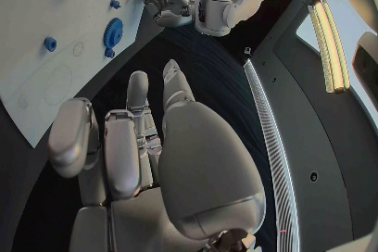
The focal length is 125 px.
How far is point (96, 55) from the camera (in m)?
0.24
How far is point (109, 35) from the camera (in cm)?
23.1
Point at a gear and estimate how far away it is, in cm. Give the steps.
Location: (114, 31)
Edges: (105, 54), (119, 20)
Size in the image = sqrt((119 - 105)^2 + (54 - 20)^2) = 37 px
Actual size ≈ 7.5 cm
Depth = focal length * actual size / size in the image = 125 * 7.5 / 37 = 25.3 cm
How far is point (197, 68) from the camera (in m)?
1.43
